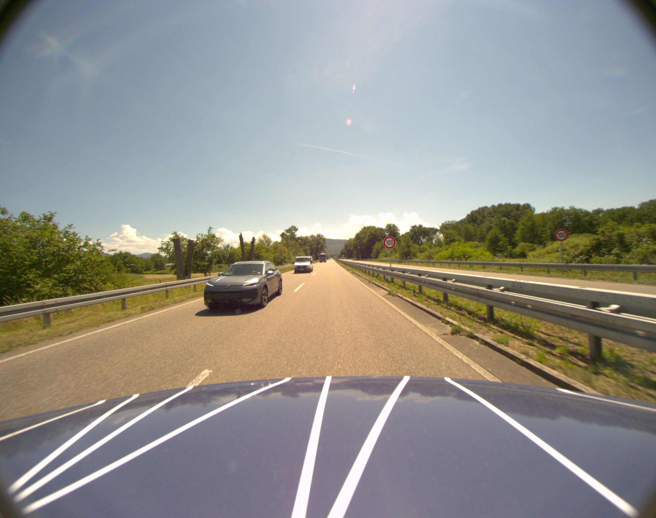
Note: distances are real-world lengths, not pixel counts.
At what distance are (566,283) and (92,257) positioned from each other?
23.1 m

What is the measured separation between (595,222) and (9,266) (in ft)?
367

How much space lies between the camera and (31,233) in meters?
9.24

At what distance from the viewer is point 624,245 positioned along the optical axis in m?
13.8

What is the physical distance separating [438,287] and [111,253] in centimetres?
1715

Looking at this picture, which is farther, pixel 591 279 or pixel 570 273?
pixel 570 273

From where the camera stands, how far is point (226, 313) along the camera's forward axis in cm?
750

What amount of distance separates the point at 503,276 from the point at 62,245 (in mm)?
23622

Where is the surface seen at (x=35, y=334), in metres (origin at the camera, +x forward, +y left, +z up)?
(5.47, 6.99, -1.74)

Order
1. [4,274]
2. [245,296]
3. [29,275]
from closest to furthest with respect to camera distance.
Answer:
[245,296]
[4,274]
[29,275]

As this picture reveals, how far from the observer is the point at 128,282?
1424 cm

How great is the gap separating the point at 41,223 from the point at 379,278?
1691cm

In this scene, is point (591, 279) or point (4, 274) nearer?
point (4, 274)

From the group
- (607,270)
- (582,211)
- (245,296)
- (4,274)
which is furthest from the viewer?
(582,211)

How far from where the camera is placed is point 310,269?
26793mm

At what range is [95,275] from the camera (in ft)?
41.8

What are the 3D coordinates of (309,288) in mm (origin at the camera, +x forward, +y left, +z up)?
(13109, 1148, -1529)

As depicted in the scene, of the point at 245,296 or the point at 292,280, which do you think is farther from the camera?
the point at 292,280

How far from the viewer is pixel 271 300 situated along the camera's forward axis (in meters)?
9.58

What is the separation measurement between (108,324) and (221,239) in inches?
1489

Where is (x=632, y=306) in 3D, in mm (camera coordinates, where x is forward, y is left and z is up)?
(6340, -8343, -1246)

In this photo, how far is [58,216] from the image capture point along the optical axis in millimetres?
9624

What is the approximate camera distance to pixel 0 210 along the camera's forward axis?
8.68 metres
